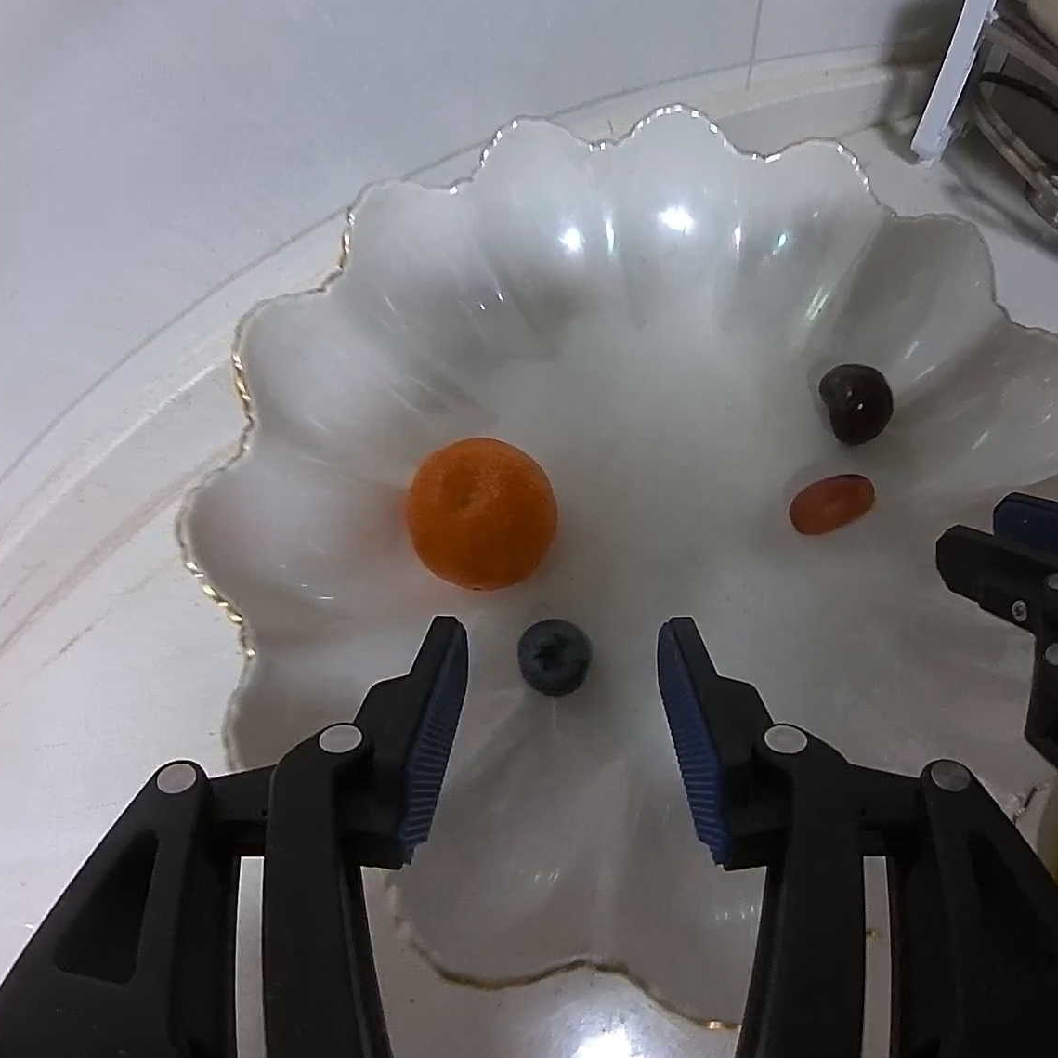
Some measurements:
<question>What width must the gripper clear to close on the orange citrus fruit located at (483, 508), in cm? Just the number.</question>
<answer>4.5</answer>
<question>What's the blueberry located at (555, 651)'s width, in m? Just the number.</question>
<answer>0.022</answer>
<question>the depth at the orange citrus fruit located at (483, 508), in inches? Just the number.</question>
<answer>6.2</answer>
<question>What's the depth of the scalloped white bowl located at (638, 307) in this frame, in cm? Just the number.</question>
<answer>21.9</answer>
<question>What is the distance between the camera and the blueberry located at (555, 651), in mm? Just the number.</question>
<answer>162</answer>
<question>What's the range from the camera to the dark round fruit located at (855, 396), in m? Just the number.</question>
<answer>0.182</answer>
